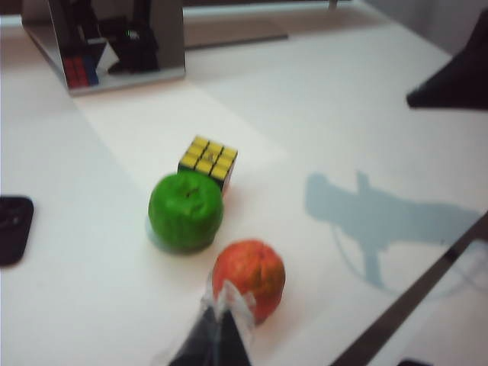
**Question:** Suppose the fruit at (248, 263) gets towed away from the black phone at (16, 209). Which side of the fruit at (248, 263) is at the back, right or left?
**Answer:** left

**Question:** Seen from the camera, would moving leftward make the gripper's sideways miss of the green apple worse?
**Answer:** no

**Question:** Someone told to hand over the left one of the green apple and the black phone, as seen in this photo, gives the green apple. Was that wrong?
**Answer:** yes

